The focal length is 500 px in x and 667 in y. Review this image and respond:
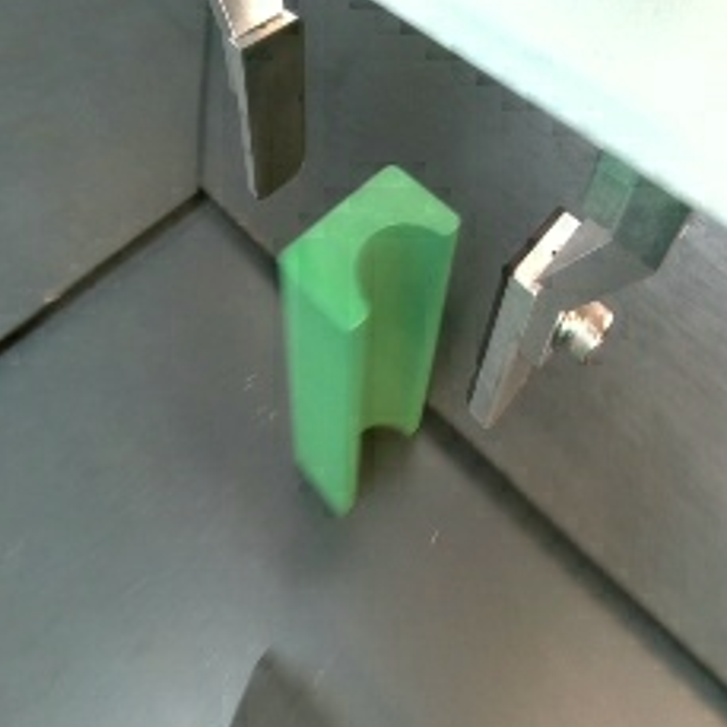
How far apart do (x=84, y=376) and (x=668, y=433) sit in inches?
11.11

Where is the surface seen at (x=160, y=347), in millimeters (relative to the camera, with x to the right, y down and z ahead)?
(-114, -7, 273)

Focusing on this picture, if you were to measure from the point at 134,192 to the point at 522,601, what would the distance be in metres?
0.28

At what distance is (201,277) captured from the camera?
29.9 centimetres

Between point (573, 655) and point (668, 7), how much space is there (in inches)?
7.88

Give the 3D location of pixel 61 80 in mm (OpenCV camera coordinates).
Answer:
(-173, -122, 275)

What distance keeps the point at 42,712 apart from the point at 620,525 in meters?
0.24

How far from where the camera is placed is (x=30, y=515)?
223mm

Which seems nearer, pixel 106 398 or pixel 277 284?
pixel 106 398

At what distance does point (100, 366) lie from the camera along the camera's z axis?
264 mm

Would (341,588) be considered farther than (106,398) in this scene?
No

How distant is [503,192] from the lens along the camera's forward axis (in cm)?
24.0

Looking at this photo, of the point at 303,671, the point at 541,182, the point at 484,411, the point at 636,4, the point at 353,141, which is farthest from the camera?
the point at 353,141

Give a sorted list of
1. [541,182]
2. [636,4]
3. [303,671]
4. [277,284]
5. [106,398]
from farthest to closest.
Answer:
[277,284] → [106,398] → [541,182] → [303,671] → [636,4]

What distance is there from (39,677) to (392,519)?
15.5 centimetres

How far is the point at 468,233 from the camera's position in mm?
246

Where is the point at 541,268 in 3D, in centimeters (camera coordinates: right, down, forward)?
(4.2, -1.7, 12.0)

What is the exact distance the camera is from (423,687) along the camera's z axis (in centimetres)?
20.0

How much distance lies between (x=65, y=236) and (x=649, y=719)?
0.34 meters

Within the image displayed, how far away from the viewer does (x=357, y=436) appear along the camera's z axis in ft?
0.65

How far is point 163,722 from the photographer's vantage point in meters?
0.19

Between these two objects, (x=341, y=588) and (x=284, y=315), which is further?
(x=284, y=315)

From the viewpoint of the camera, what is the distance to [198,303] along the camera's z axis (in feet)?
0.95
